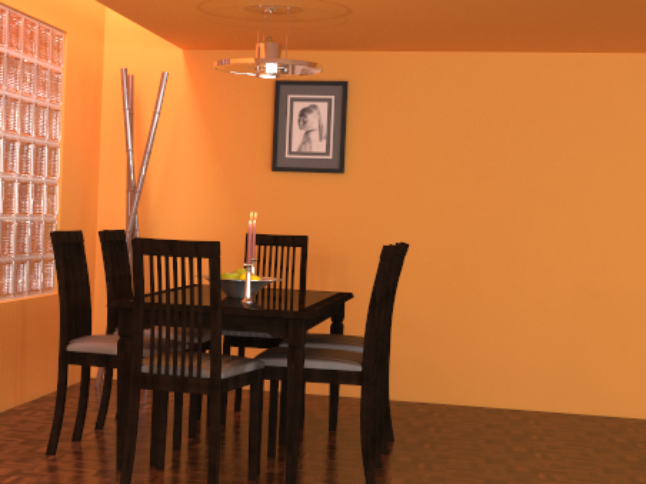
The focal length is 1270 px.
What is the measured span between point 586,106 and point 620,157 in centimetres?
29

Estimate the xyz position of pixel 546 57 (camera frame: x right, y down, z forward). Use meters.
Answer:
(1.06, -0.88, 6.21)

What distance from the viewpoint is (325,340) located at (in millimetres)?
4903

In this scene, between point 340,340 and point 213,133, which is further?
point 213,133

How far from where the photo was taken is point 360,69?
6323 millimetres

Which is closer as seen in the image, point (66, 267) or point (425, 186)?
point (66, 267)

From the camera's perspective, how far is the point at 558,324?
20.4 ft

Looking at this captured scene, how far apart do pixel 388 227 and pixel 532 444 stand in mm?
1467

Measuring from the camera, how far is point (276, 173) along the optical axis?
20.9 ft

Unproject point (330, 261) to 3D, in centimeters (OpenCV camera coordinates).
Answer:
(4, 10, 635)

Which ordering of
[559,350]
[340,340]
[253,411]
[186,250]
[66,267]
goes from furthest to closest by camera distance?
[559,350]
[340,340]
[66,267]
[253,411]
[186,250]

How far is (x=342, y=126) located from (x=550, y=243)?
3.76 ft

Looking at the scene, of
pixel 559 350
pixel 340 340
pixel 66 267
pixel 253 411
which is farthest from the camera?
pixel 559 350

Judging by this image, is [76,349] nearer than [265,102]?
Yes

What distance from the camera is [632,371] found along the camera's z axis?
20.3 ft

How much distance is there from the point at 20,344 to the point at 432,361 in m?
2.03

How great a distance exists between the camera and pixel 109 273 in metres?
5.01

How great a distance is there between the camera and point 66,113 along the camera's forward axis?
5.94m

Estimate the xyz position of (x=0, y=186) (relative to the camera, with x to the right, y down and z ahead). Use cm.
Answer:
(-134, -23, 519)

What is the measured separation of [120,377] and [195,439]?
78 cm

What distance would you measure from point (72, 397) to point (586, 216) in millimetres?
2573

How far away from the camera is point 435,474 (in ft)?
14.9

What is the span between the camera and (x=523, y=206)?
623 centimetres
